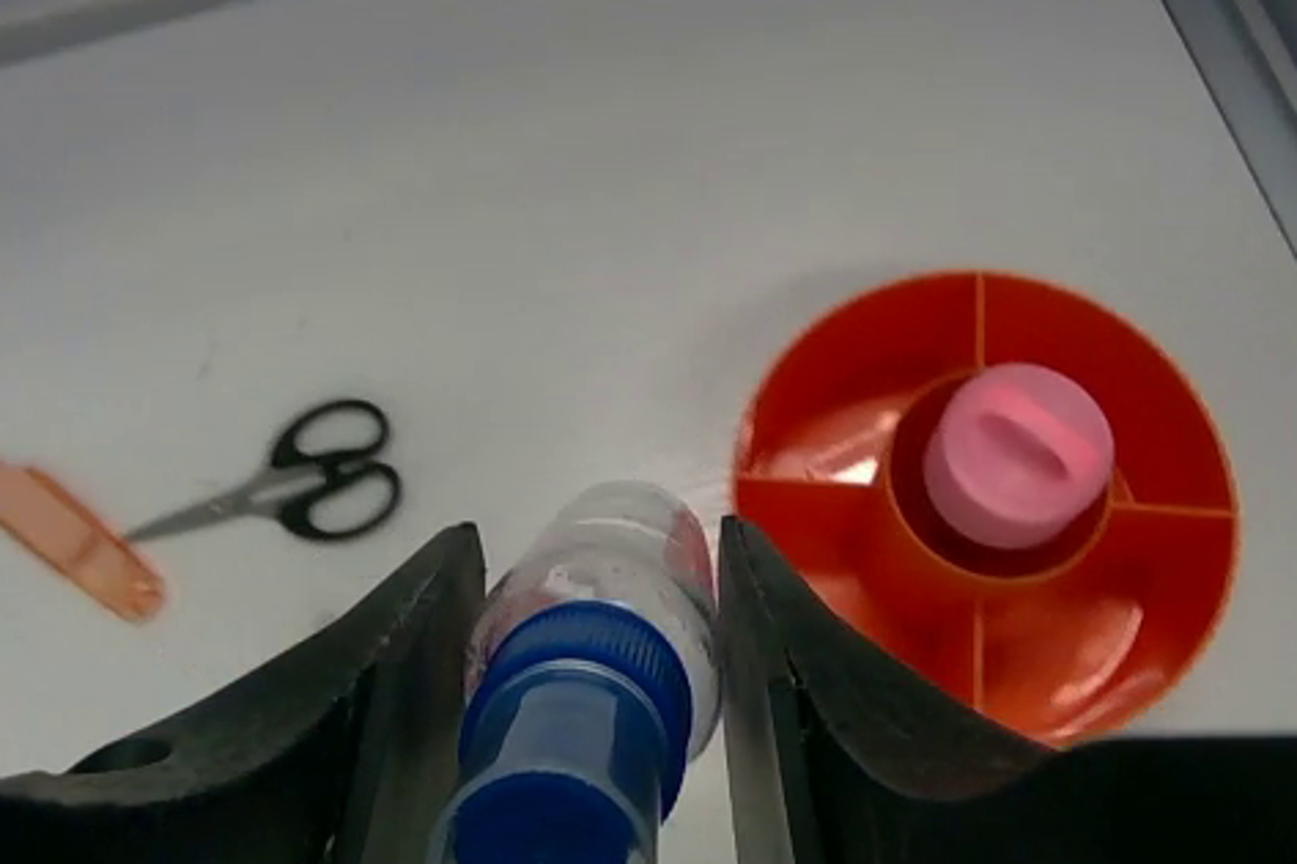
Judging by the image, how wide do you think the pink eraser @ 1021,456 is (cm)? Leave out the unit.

5

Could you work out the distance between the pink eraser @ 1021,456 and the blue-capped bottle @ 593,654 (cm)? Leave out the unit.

18

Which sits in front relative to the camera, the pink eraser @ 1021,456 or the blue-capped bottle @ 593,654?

blue-capped bottle

